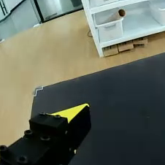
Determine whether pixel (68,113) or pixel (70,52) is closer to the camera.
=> Pixel (68,113)
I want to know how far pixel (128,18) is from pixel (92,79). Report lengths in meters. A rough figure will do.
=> 1.5 metres
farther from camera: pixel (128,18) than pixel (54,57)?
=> No
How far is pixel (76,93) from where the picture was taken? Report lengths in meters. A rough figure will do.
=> 0.4 metres
